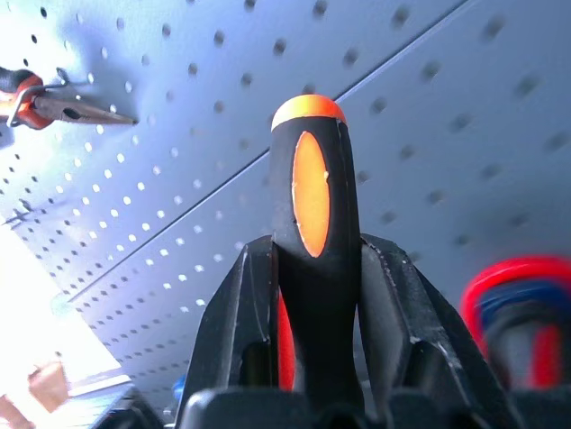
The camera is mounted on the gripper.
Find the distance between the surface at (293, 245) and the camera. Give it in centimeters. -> 8.8
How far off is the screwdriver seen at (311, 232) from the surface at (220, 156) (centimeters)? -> 13.8
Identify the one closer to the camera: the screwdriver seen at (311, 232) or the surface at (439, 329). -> surface at (439, 329)
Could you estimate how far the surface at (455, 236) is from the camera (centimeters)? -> 16.4
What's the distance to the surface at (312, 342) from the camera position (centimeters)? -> 8.7
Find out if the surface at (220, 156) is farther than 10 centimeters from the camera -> Yes.
